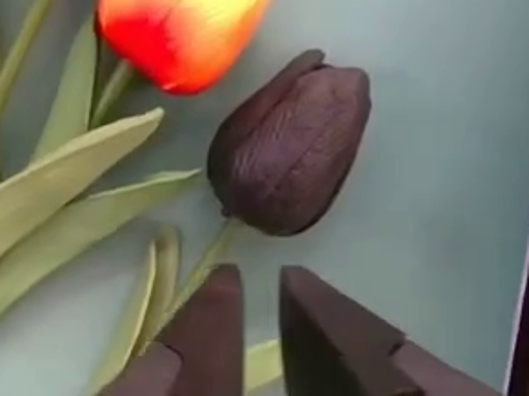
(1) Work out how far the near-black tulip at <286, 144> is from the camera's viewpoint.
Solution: It's about 14.5 centimeters away.
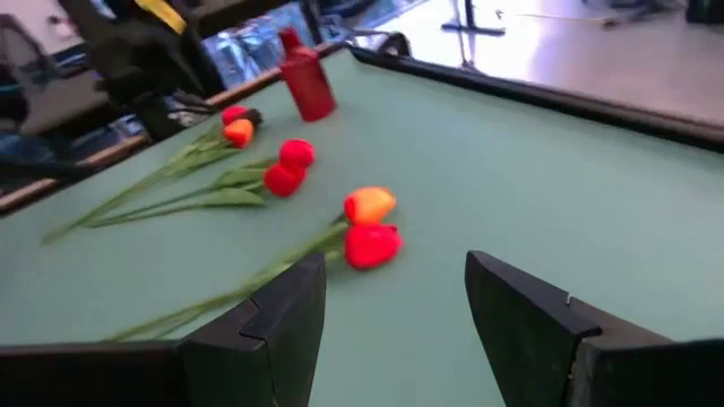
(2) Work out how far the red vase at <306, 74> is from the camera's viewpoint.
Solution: It's about 50.6 centimeters away.
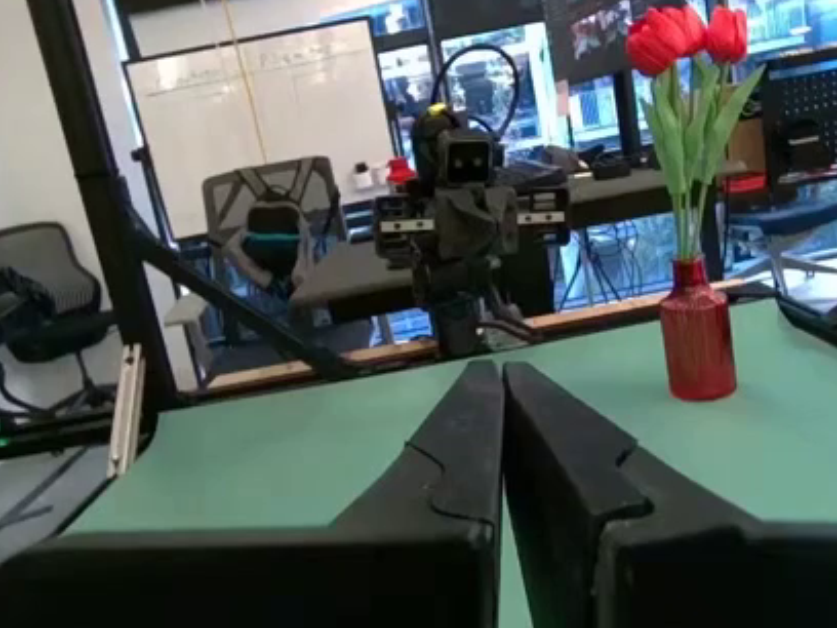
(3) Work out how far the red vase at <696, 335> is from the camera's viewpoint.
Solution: It's about 58.7 centimeters away.
